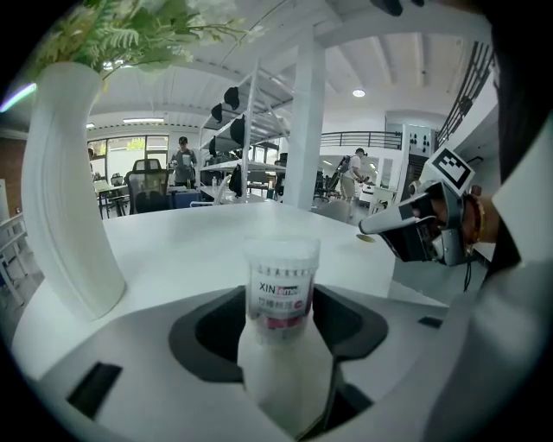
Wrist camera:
The surface at (268, 116) lies at roughly 102 cm from the camera.
When the surface at (333, 120) and the surface at (284, 330) are compared by camera distance, the farther is the surface at (333, 120).
In terms of distance to the camera, between the surface at (326, 120) and the surface at (205, 144) the larger belongs to the surface at (326, 120).
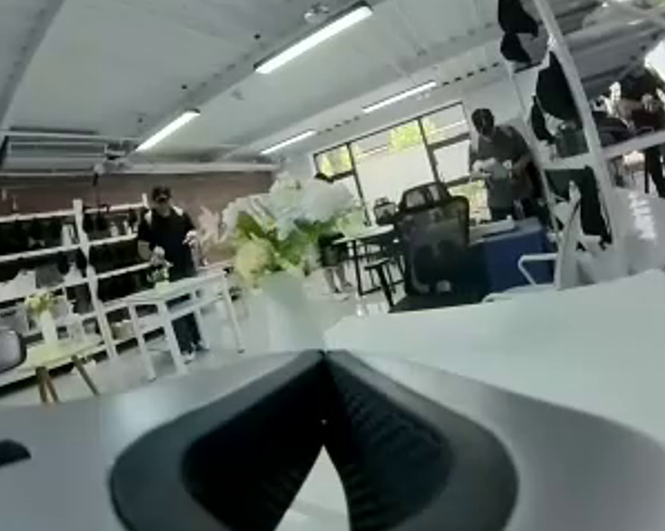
The surface at (41, 32) lies at roughly 147 cm from the camera.
When the surface at (43, 118) and the surface at (132, 121) are compared by camera distance, the farther is the surface at (132, 121).
In terms of distance to the camera, between the surface at (459, 63) and the surface at (303, 9) the larger belongs to the surface at (459, 63).
